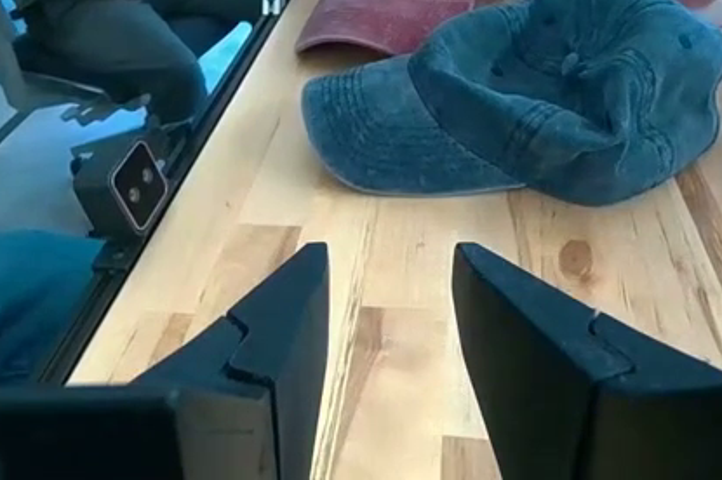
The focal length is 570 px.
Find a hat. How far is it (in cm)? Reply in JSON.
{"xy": [554, 131], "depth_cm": 30.6}
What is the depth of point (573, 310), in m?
0.076
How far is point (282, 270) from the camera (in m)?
0.090
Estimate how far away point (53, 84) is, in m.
1.365
